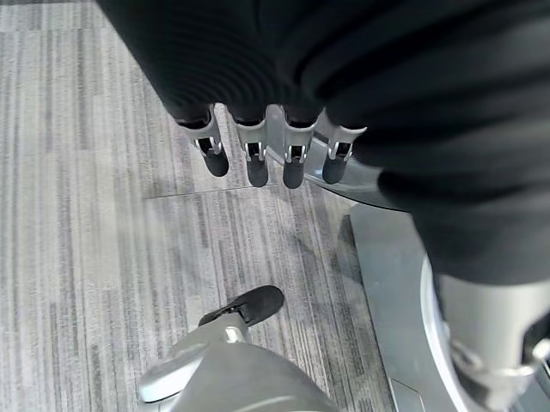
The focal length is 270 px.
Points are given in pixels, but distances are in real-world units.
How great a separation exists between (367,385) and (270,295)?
266mm

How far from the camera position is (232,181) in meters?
0.587

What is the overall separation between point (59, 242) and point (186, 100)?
591mm

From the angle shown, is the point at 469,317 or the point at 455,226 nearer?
the point at 455,226

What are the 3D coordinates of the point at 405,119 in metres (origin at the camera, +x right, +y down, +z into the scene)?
(0.029, -0.023, 0.062)

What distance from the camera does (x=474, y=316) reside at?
0.109 m

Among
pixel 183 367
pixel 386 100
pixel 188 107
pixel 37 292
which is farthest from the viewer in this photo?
pixel 37 292

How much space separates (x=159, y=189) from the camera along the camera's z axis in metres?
0.562

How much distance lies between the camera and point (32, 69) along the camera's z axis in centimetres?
56.5

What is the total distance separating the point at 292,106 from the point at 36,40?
80.7 centimetres

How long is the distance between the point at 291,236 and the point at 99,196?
39.9 centimetres

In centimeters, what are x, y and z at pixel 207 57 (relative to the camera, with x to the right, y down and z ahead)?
(-1.8, -4.0, 6.6)

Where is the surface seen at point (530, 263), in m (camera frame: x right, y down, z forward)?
(0.077, 0.013, 0.082)

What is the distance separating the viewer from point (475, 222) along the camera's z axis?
0.225 feet

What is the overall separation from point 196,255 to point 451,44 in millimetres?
551

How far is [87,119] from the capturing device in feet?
1.851

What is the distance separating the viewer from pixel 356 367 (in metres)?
0.549

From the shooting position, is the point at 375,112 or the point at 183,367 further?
the point at 183,367

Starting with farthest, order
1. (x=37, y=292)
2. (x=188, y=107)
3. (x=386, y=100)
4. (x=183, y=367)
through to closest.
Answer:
(x=37, y=292), (x=183, y=367), (x=188, y=107), (x=386, y=100)

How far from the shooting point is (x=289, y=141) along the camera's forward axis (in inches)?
5.84

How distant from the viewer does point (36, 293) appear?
0.496 m

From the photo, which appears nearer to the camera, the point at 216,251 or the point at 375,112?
the point at 375,112

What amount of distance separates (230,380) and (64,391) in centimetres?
50.8
